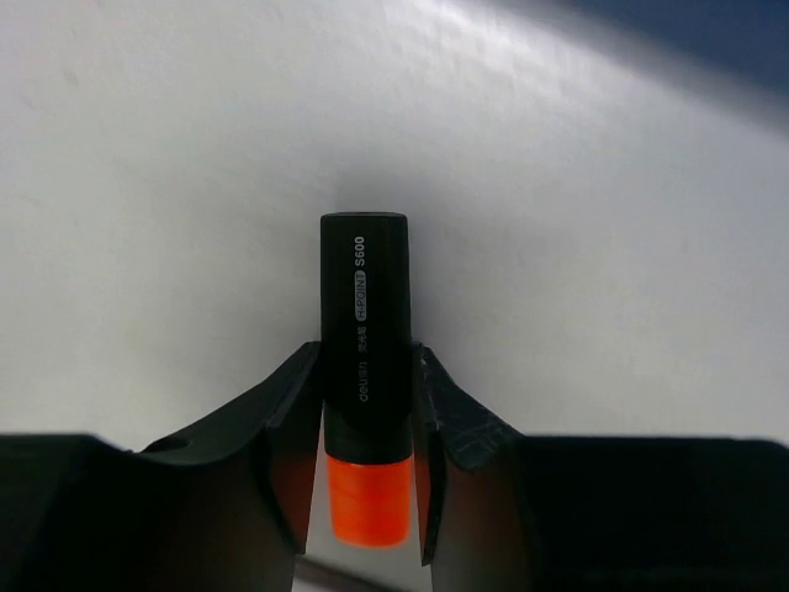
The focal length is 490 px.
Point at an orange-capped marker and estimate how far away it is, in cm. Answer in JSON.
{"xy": [365, 286], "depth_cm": 13.1}
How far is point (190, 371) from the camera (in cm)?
16.2
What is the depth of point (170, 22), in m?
0.126
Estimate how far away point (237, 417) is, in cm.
8.8
